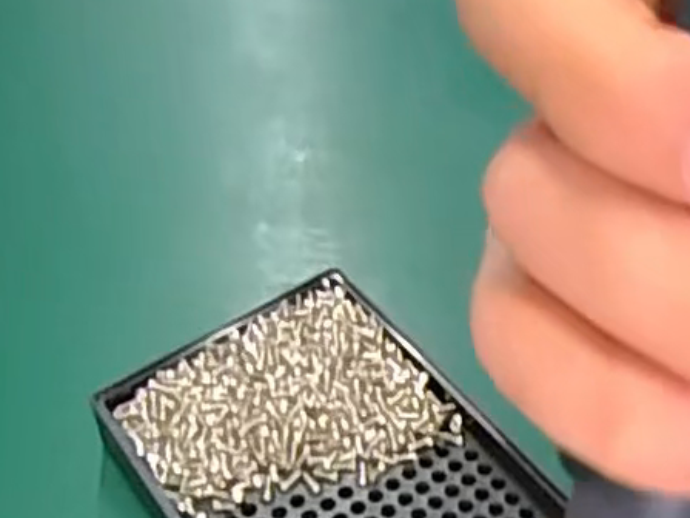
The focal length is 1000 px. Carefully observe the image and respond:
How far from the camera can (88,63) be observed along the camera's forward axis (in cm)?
45.2

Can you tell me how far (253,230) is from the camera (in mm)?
382

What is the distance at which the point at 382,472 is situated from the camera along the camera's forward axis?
11.34 inches

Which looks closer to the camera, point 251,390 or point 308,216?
point 251,390

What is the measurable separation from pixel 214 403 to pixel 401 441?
57mm

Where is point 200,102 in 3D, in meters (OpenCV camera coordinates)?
(-0.061, -0.067, 0.435)

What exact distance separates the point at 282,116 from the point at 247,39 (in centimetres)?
6.1

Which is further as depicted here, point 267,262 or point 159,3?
point 159,3

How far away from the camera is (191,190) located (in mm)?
404

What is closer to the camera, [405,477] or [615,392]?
[615,392]

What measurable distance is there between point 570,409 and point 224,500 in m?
0.178

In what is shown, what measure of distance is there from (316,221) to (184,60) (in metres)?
0.120

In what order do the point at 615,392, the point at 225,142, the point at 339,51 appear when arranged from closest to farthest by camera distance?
the point at 615,392 < the point at 225,142 < the point at 339,51

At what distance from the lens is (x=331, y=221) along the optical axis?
384 mm

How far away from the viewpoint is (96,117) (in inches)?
16.87

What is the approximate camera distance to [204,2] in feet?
1.592

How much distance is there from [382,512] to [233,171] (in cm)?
17.3

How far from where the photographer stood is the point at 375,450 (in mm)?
292

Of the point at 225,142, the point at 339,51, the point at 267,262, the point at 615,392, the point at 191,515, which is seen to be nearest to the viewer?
the point at 615,392

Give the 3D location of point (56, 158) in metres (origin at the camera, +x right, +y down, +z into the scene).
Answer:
(-0.118, -0.041, 0.423)

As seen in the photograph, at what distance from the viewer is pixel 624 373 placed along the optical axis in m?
0.120

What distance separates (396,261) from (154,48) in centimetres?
16.5

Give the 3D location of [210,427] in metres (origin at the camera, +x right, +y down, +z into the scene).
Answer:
(-0.039, 0.049, 0.297)
